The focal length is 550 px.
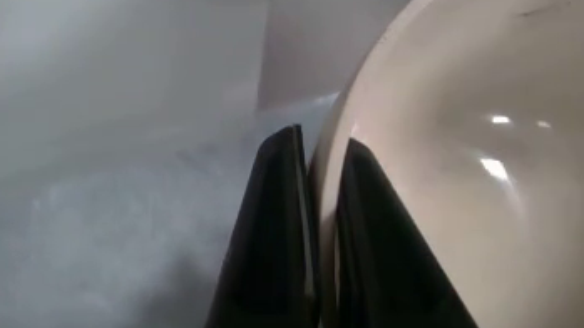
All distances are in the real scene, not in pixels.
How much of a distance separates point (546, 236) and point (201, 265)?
0.623 meters

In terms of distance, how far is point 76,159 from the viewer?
60.7cm

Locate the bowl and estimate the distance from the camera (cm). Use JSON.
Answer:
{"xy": [544, 186], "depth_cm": 16.9}

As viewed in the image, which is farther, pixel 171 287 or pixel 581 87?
pixel 171 287

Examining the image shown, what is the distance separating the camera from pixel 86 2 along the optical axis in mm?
290

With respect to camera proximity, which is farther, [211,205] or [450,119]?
[211,205]

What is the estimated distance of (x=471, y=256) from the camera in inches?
6.45

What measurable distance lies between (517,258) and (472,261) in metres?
0.016

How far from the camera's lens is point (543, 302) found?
6.56 inches

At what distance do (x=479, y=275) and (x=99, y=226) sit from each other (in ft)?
2.127

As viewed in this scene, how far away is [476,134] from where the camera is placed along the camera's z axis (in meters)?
0.166

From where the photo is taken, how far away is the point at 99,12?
0.307 m

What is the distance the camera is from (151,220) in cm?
73.9

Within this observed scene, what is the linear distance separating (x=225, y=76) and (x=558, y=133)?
353 millimetres

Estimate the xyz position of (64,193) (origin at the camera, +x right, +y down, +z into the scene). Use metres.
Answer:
(-0.306, 0.040, 0.720)

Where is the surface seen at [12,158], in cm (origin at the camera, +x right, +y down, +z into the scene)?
(-27.5, -0.6, 52.5)

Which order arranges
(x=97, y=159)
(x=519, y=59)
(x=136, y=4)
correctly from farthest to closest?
1. (x=97, y=159)
2. (x=136, y=4)
3. (x=519, y=59)

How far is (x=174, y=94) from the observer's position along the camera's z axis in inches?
19.56
